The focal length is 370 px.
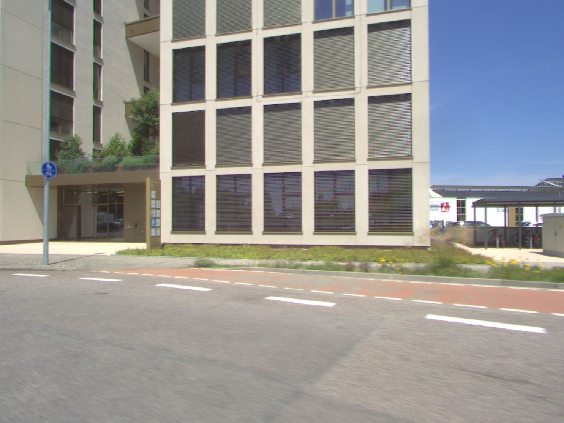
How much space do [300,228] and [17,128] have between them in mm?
20597

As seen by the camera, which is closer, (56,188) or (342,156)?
(342,156)

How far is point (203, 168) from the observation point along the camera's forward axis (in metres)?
20.6

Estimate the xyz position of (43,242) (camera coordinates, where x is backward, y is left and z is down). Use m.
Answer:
(-23.32, 15.14, 1.92)

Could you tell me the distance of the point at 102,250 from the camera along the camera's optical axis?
18501mm

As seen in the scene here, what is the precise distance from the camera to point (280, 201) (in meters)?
20.0

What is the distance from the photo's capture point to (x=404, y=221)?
1827 centimetres

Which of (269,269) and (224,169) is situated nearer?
(269,269)

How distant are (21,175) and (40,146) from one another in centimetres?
252

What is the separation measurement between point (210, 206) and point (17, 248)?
33.7 feet

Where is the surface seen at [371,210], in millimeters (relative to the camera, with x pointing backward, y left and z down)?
(-18725, -4463, -22)

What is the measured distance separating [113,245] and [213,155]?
25.4ft

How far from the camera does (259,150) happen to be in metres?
19.9

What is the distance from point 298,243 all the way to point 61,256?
1081 centimetres

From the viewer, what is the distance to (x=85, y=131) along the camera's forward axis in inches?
1182

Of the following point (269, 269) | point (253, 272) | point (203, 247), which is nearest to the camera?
point (253, 272)

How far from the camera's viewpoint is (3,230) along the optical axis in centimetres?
2400

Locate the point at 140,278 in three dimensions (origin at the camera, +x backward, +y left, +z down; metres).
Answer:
(-9.48, 3.64, 1.64)

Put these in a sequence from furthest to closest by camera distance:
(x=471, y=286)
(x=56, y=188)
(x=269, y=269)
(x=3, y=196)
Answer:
(x=56, y=188) > (x=3, y=196) > (x=269, y=269) > (x=471, y=286)

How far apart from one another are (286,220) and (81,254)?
9.85 meters

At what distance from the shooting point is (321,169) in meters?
19.1

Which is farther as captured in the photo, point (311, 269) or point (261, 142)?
point (261, 142)

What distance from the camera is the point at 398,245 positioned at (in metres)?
18.2
